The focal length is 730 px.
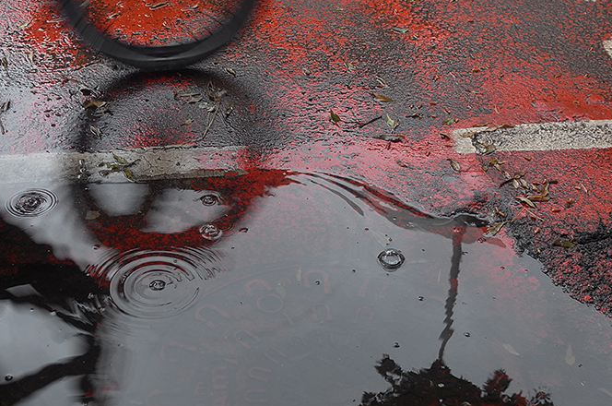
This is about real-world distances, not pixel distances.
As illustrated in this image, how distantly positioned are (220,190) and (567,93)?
197cm

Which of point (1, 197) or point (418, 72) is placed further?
point (418, 72)

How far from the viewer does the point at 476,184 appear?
3394mm

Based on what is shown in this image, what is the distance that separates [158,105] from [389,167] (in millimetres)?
1257

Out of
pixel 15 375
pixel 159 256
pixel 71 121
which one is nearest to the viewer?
pixel 15 375

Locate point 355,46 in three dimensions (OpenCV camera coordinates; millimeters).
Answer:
(284, -915, 4254)

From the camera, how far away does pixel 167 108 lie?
3749 millimetres

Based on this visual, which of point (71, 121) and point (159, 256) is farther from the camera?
point (71, 121)

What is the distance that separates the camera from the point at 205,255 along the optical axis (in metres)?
3.01

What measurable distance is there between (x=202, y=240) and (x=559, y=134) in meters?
1.87

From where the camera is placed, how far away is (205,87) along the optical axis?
389 cm

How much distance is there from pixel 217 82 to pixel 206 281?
1420 mm

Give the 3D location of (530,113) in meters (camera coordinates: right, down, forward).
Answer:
(1.14, -0.46, 3.83)

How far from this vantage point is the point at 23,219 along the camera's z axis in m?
3.11

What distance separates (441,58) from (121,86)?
1809 mm

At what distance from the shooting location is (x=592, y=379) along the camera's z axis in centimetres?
266

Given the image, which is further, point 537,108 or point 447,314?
point 537,108

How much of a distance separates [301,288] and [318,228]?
0.35 meters

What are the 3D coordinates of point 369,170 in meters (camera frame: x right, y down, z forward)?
(0.29, -0.16, 3.44)

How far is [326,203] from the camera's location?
3.27 meters

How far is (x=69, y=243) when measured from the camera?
301 cm

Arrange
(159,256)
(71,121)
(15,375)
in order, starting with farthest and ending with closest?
(71,121) → (159,256) → (15,375)

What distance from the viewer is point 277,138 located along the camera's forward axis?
11.8 ft
